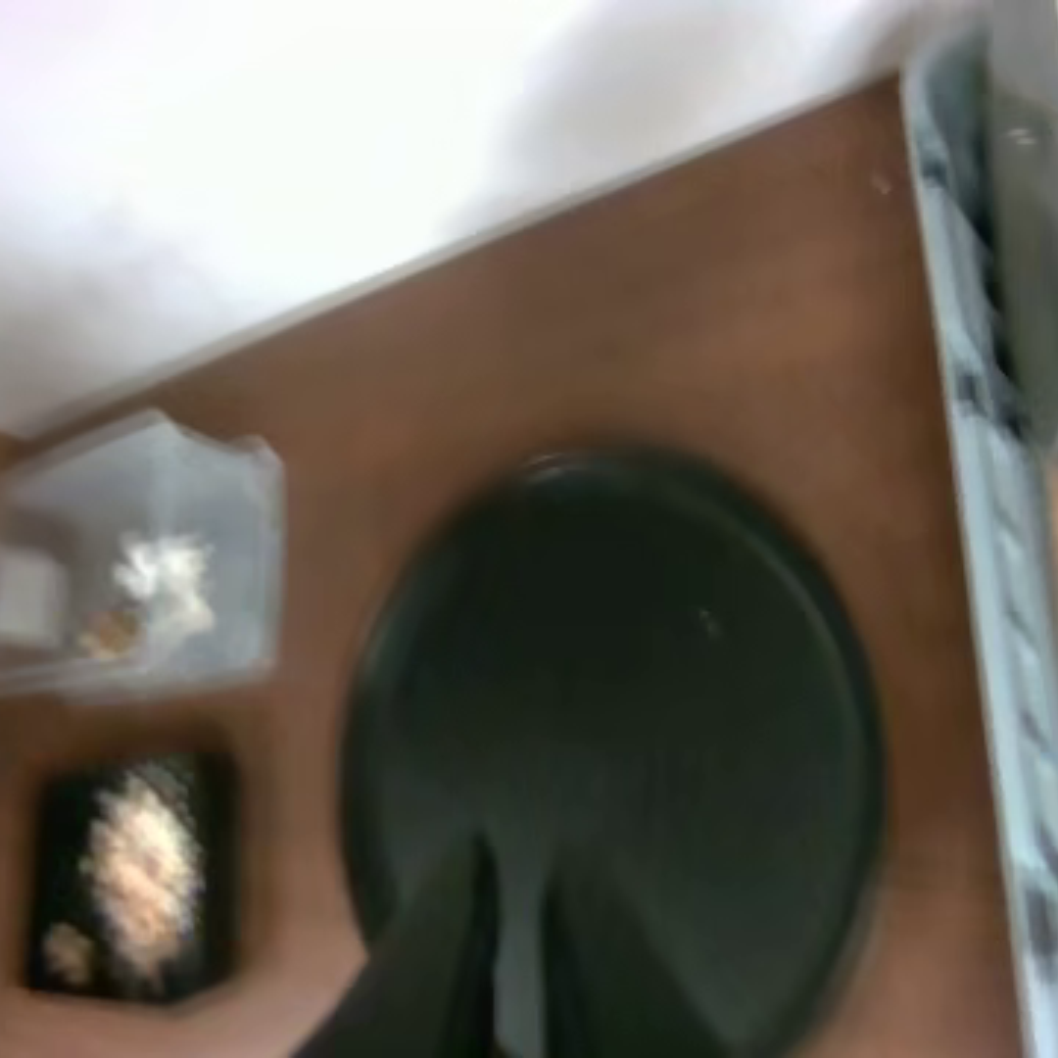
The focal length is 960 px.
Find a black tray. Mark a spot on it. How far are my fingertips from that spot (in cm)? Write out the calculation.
Where the fingertips would meet: at (512, 876), depth ~ 9.5 cm
Black tray: at (201, 774), depth ~ 74.3 cm
Forward = object depth - fingertip depth = 74.3 - 9.5 = 64.8 cm
Right of the fingertips ~ -24.4 cm
Down from the fingertips ~ 15.9 cm
Total distance = sqrt(forward**2 + right**2 + down**2) = sqrt(64.8**2 + (-24.4)**2 + 15.9**2) = 71.0 cm
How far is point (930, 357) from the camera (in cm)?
46.0
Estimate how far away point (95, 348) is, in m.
0.882
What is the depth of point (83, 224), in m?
0.677
